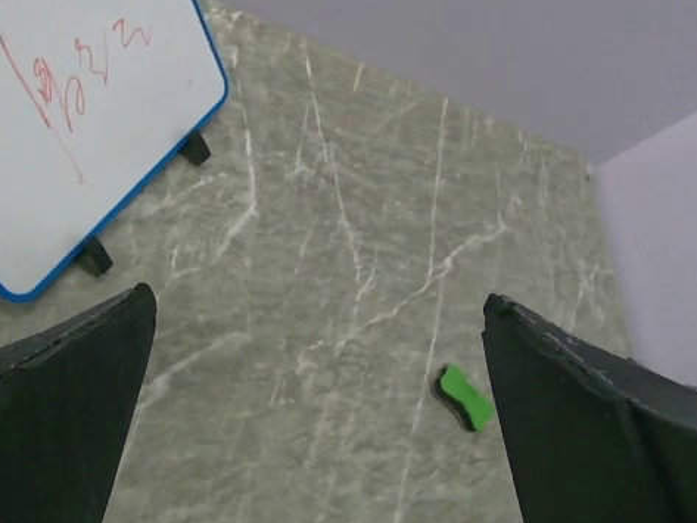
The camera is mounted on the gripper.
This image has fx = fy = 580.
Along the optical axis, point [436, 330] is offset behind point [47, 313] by 9 inches.
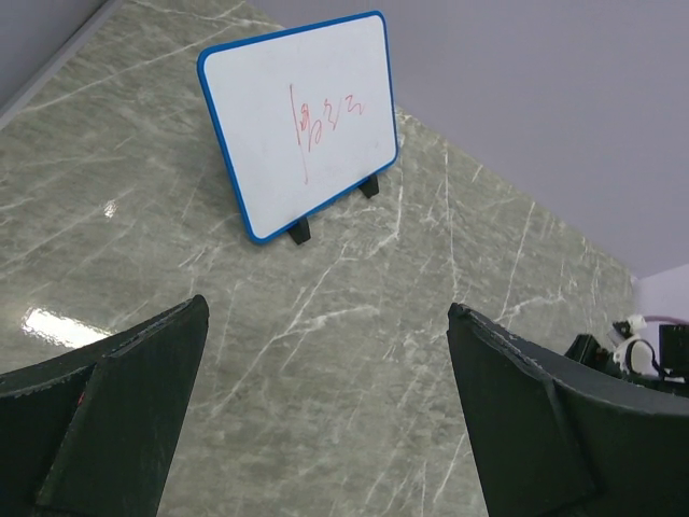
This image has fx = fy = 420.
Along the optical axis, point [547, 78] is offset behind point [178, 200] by 6 inches.
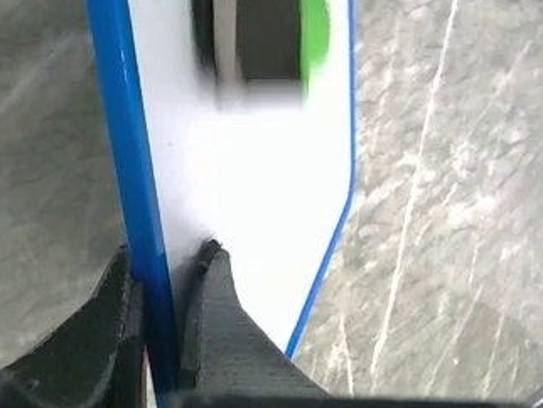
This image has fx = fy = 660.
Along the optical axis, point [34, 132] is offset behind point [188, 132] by 4 inches.
